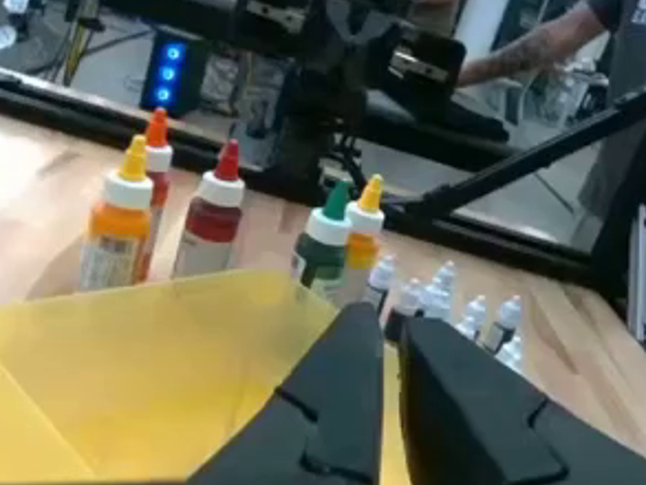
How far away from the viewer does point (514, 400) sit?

0.074 m

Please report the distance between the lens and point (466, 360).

0.084 m

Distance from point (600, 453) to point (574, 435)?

0.003 m

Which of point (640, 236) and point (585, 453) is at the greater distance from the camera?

Point (640, 236)

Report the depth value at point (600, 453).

0.064 m

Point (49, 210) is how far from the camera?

0.439 m

